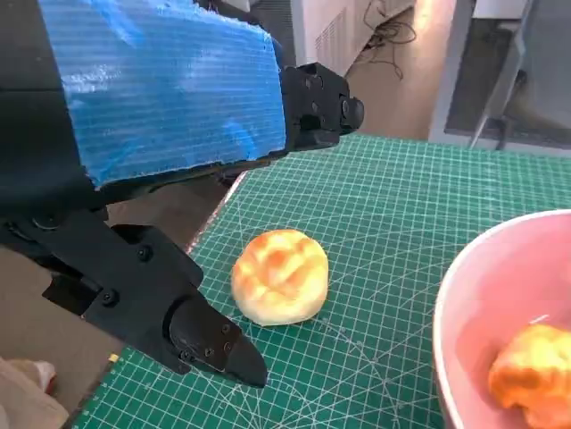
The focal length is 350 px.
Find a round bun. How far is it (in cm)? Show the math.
Location: (281, 276)
Edge pixels: (230, 279), (327, 274)
Size in the image = sqrt((327 - 230)**2 + (279 - 274)**2) = 97 px
Real size ~ 7.5 cm
Distance from the camera = focal length * real size / size in the image = 350 * 7.5 / 97 = 27.1 cm
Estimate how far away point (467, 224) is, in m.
0.329
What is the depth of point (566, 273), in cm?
21.7
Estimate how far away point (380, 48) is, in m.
2.425
